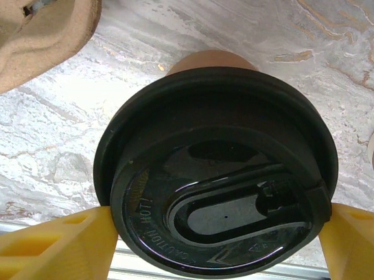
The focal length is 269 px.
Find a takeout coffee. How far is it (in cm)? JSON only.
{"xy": [214, 156], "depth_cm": 7.5}
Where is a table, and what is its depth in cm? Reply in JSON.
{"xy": [268, 12], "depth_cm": 15.8}
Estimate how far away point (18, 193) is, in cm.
21.5
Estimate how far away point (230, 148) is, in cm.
7.4
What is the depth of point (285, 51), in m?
0.169
